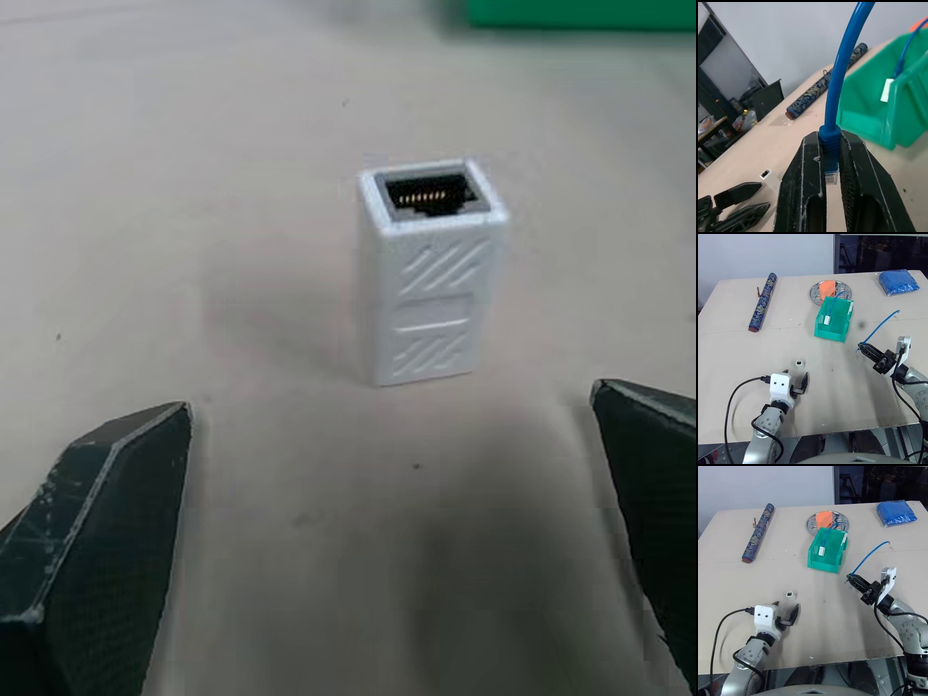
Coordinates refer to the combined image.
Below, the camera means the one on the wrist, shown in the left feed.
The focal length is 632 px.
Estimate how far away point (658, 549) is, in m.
0.077
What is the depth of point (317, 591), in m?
0.090
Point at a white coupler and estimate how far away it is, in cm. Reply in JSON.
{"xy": [430, 270], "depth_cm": 9.7}
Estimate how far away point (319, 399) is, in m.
0.112
